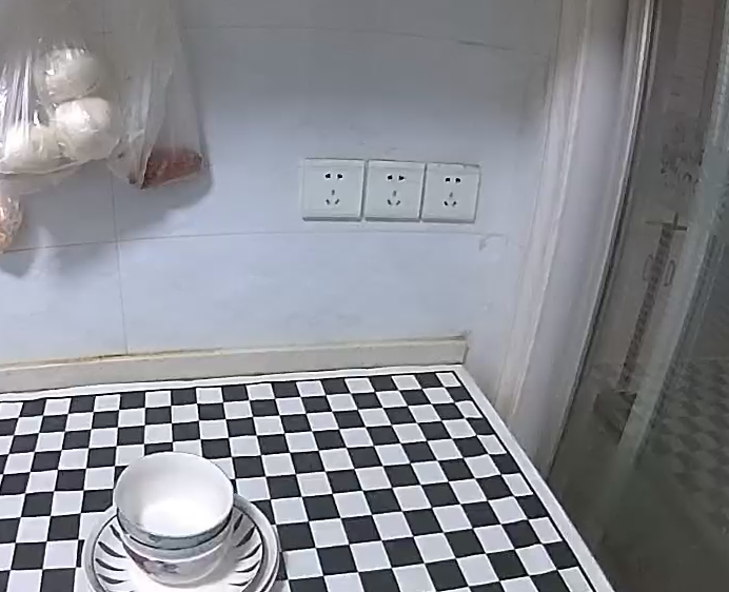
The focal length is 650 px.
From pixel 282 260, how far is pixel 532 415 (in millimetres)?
413

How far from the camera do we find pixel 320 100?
0.79 metres

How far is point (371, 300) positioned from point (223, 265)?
0.708ft

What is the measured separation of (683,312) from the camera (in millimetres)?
671

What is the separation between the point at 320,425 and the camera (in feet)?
2.71

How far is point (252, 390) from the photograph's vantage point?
0.88 m

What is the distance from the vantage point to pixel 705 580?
0.60 m

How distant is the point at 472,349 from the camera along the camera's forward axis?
1.00 m

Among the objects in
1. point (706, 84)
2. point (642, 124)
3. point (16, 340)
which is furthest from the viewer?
point (16, 340)

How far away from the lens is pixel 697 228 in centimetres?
64.1

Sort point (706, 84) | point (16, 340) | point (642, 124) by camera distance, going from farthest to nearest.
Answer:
1. point (16, 340)
2. point (642, 124)
3. point (706, 84)

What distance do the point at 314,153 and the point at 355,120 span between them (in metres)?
0.07

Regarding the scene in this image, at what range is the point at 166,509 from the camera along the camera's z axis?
52.3cm

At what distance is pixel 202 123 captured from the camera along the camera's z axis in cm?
76.3

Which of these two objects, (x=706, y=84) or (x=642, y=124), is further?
(x=642, y=124)

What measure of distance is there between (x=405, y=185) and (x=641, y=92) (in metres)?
0.34

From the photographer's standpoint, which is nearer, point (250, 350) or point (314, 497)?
point (314, 497)

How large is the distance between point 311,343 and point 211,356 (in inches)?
5.72

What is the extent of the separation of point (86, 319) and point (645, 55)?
78.3 cm

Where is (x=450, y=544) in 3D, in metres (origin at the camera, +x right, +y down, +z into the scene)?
(0.096, 0.258, 0.650)

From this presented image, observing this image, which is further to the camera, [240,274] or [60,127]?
[240,274]

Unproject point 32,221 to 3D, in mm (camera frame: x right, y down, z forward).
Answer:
(-417, -109, 753)

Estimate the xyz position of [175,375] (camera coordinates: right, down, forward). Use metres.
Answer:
(-0.266, 0.109, 0.888)
